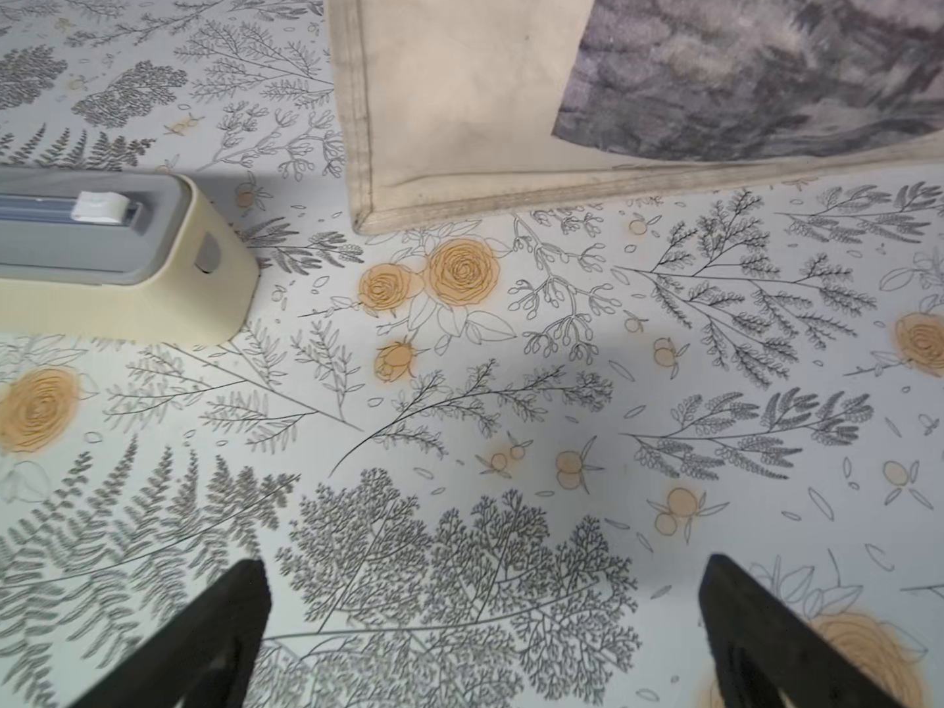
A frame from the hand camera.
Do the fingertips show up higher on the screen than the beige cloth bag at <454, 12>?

No

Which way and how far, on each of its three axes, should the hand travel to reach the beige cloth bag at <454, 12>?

Left 1.0 centimeters, up 11.3 centimeters, forward 13.3 centimeters

